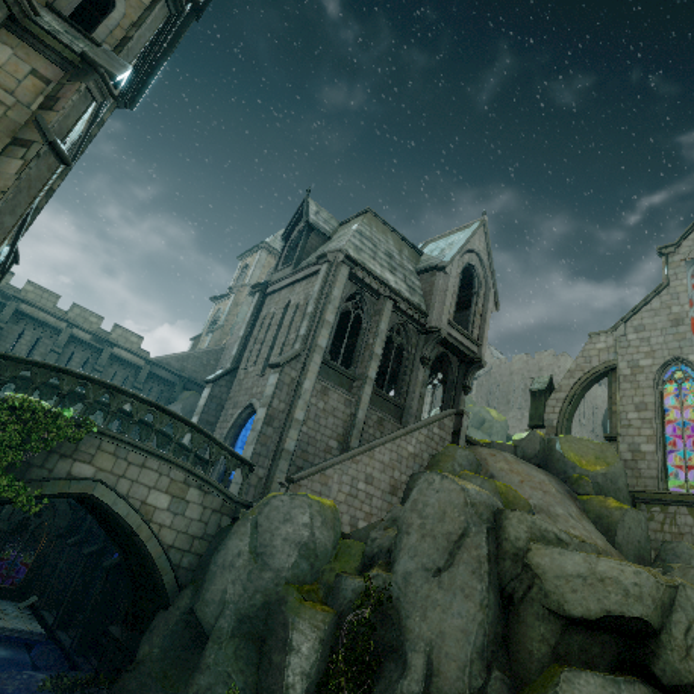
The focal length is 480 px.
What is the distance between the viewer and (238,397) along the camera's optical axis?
2510cm

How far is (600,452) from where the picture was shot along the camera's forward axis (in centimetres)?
2425

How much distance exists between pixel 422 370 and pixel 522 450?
6226 mm

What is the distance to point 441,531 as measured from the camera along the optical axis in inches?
511

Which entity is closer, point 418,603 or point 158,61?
point 418,603

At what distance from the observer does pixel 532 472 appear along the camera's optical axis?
22191mm

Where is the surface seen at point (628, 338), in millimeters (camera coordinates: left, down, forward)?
(-15885, -582, 27786)

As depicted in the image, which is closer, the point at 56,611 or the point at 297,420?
the point at 297,420

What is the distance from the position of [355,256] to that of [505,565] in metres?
16.3

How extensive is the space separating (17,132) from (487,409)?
154 feet

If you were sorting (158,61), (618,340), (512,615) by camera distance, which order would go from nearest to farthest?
1. (512,615)
2. (158,61)
3. (618,340)

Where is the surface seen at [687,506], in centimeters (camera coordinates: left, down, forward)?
(-1496, 693, 2227)

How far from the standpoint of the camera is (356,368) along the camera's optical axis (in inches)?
936

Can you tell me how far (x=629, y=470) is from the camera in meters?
24.8

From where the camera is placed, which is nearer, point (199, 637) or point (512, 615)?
point (512, 615)

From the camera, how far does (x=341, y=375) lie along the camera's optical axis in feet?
76.1

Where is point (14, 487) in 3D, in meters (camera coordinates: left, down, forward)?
(7.69, 3.19, 11.36)

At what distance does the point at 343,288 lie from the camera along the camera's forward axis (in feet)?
75.6

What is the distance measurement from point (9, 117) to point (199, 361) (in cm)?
2921

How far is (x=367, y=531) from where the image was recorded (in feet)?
49.4

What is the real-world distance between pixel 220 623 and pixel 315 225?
21.5 meters

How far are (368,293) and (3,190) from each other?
699 inches

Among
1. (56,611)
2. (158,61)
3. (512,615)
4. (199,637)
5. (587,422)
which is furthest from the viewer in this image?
(587,422)
